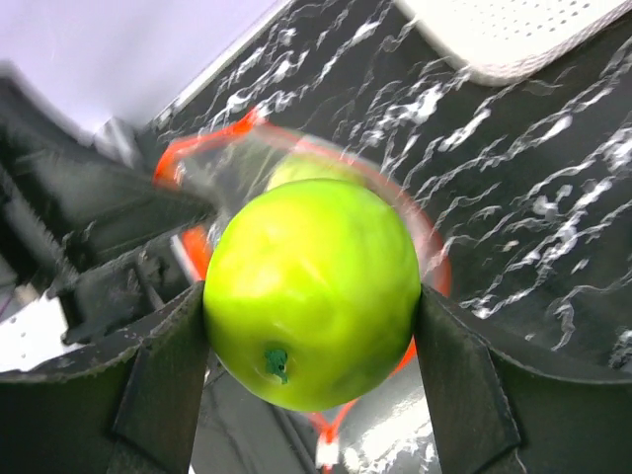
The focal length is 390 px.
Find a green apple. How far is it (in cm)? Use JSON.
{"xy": [312, 288], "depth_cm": 11.1}
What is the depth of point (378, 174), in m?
0.423
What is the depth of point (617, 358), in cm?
32.6
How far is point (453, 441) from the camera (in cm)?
10.1
